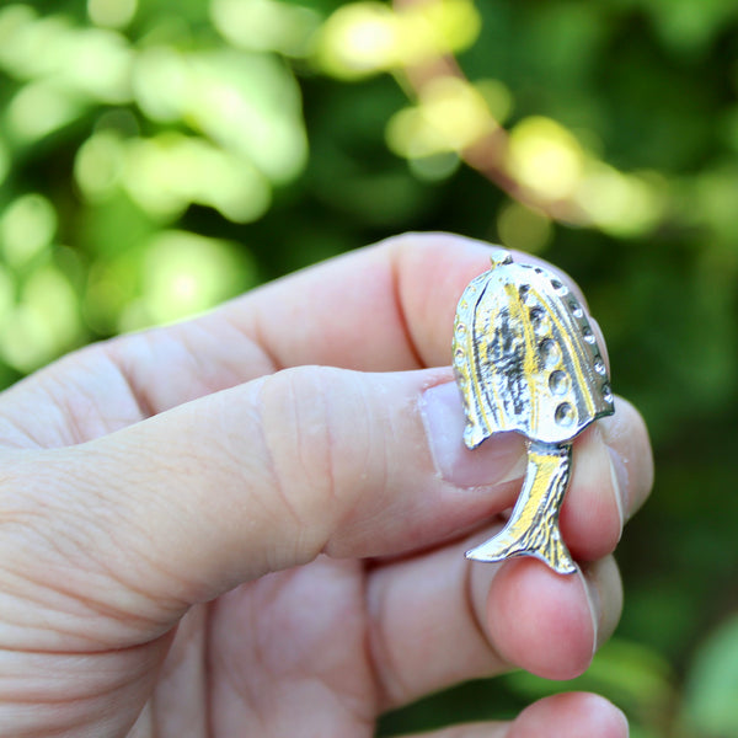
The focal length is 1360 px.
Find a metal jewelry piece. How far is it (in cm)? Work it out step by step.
Position in the image: (528, 391)
Endpoints: (506, 251), (552, 568)
Apparent span = √((552 − 506)² + (568 − 251)²) = 320 px
Real span ≈ 3.7 cm
Depth = focal length × real span ÷ apparent span = 1360 × 3.7 ÷ 320 = 15.7 cm
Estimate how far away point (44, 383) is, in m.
0.178
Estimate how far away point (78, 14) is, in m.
0.210
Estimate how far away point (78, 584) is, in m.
0.147
